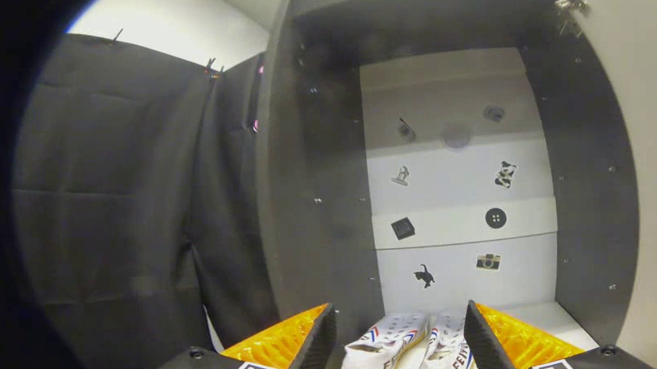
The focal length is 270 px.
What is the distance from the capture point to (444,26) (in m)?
0.349

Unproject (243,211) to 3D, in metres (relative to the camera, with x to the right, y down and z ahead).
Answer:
(-0.261, 0.087, 0.777)

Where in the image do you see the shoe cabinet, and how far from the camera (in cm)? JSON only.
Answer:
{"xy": [332, 167], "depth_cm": 38.0}

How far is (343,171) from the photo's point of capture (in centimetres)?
41.0

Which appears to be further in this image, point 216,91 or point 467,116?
point 216,91

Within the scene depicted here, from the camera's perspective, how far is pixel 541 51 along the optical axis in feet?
0.935

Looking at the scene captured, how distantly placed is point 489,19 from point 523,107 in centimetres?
21.3

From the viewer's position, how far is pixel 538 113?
37.5 centimetres

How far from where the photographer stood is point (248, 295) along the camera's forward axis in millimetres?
733

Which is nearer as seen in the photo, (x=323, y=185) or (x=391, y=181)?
(x=323, y=185)

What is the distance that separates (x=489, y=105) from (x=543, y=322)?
46.9 centimetres

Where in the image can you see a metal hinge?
(569, 0)

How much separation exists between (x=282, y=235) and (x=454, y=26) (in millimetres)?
447

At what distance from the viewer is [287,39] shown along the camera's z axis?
0.298 m

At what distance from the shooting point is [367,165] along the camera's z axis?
51.7cm

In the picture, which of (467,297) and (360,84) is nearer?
(467,297)

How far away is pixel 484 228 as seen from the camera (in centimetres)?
39.9

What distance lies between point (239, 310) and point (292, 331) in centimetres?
78.3

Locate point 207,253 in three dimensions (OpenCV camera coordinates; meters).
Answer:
(-0.419, 0.245, 0.810)

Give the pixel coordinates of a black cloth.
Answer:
(120,200)
